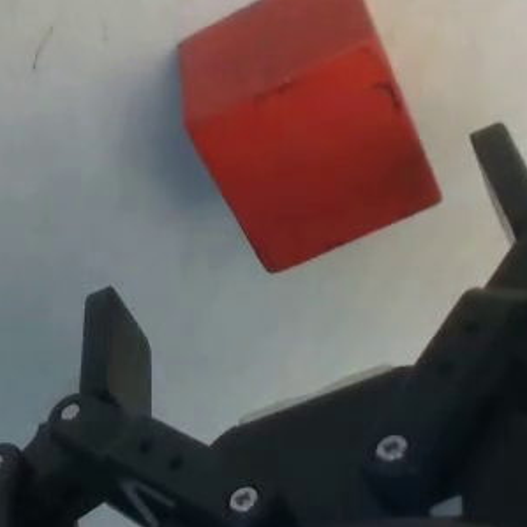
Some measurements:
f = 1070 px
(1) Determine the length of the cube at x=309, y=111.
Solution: Maybe 6.8 cm.
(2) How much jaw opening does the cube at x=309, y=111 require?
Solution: Probably around 4.7 cm.
